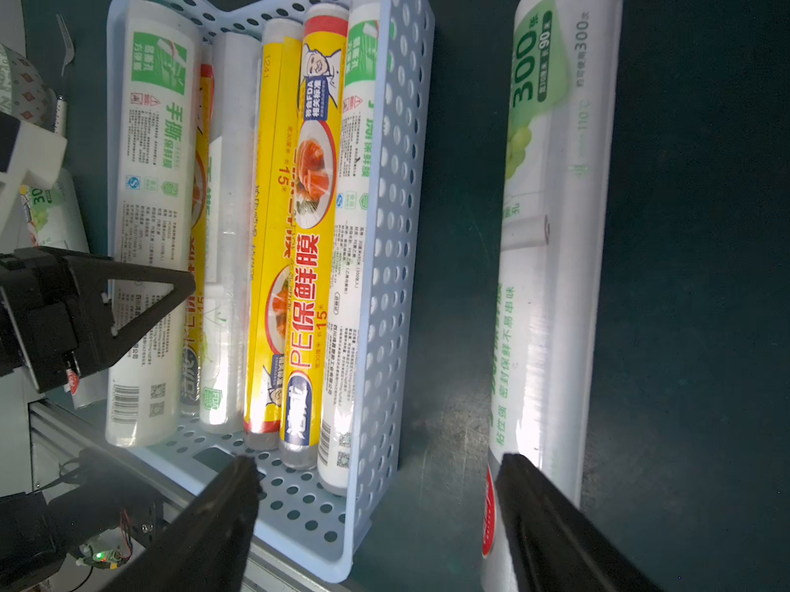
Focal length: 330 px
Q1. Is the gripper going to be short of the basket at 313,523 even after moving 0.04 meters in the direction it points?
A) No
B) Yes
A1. B)

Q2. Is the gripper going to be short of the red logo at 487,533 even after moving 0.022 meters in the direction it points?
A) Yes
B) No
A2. A)

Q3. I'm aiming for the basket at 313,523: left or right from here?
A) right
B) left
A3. B)

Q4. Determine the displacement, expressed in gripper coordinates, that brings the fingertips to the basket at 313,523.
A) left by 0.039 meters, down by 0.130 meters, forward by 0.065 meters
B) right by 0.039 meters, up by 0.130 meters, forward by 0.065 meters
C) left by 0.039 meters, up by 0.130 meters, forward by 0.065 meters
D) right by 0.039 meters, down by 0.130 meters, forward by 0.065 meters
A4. A)

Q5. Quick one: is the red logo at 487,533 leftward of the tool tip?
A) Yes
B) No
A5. B)

